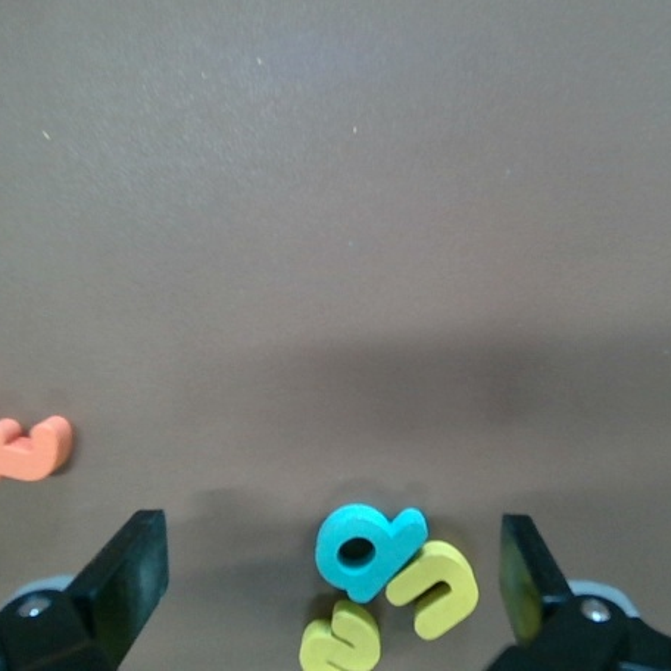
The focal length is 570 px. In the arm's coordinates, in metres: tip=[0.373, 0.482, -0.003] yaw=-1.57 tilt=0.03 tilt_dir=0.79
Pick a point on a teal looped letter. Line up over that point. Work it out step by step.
Teal looped letter: at (368, 549)
Going straight down, the gripper lands at: (338, 527)
Gap right in the image ≈ 0.008 m
Gap up in the image ≈ -0.009 m
Image right, in the arm's axes = (cos(yaw), sin(yaw)) = (cos(-1.57), sin(-1.57)) = (0.001, -1.000)
Image up, in the arm's axes = (-sin(yaw), cos(yaw)) = (1.000, 0.001)
Move = gap right · image right + gap up · image up = 0.008 · (0.001, -1.000) + (-0.009) · (1.000, 0.001) = (-0.009, -0.008) m
New position = tip + move = (0.373, 0.482) + (-0.009, -0.008) = (0.364, 0.474) m
Distance to move = √((-0.009)² + (-0.008)²) = 0.012 m
Lined up to begin with (within 0.02 m)? 0.012 < 0.02, so yes
